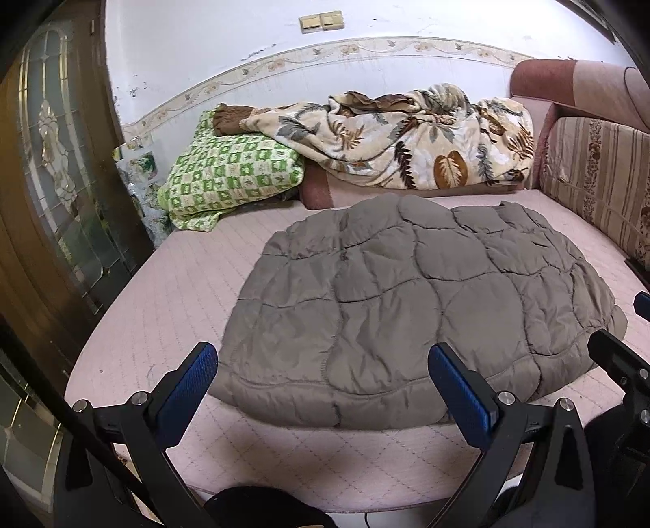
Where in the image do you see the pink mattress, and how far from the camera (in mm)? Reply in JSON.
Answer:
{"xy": [178, 293], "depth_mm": 495}

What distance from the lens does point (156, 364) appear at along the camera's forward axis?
0.330 metres

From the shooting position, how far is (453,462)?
169 millimetres

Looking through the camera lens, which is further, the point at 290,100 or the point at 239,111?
the point at 290,100

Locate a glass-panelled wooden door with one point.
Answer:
(48, 195)

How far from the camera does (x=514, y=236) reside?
0.266 m

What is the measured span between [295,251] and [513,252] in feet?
0.967

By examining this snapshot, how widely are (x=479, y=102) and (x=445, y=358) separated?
110.6 cm

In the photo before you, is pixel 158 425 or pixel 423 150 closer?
pixel 158 425

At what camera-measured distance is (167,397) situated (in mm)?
65

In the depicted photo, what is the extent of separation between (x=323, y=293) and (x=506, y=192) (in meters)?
0.760

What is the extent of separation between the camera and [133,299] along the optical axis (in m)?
0.514

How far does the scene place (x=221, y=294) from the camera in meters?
0.461

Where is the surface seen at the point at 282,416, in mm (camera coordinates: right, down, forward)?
(-37, 132, 197)

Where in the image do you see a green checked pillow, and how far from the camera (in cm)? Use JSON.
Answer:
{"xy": [231, 175], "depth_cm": 65.9}

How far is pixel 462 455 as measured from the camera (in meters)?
0.172

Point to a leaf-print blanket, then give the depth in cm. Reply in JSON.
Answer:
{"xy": [410, 138], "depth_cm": 64.7}

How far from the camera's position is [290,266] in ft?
1.088

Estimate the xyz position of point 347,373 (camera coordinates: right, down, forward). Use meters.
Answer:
(0.020, 0.085, 0.196)

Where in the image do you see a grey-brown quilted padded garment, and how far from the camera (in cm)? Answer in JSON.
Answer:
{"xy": [410, 301], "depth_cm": 22.2}

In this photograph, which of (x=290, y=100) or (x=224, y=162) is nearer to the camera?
(x=224, y=162)

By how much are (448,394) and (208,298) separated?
0.466m
